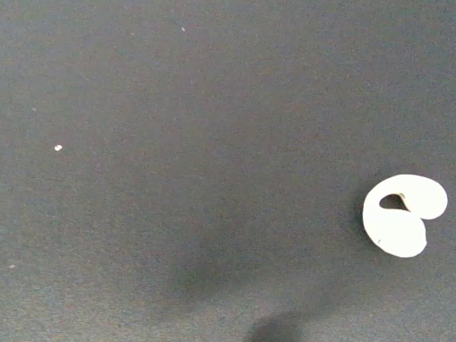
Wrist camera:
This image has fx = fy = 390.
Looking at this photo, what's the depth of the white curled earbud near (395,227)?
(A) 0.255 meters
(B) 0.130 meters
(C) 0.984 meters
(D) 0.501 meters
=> (B)
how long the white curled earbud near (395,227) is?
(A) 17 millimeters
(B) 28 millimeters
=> (B)
